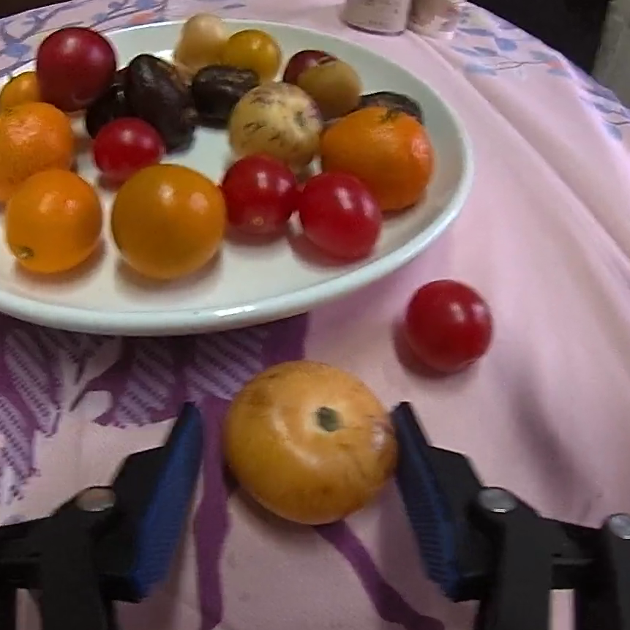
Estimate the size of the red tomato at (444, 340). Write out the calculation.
Actual span: about 3.1 cm
Edges: (444, 279), (444, 375)
Span in pixels = 375 - 279 = 96 px
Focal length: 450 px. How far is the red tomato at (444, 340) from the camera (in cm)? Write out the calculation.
Distance = focal length * actual span / span in pixels = 450 * 3.1 / 96 = 14.5 cm
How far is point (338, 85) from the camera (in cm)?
18.2
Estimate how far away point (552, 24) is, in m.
1.033
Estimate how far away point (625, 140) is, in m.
0.290
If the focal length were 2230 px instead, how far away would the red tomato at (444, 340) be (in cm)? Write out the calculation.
Distance = focal length * actual span / span in pixels = 2230 * 3.1 / 96 = 72.0 cm
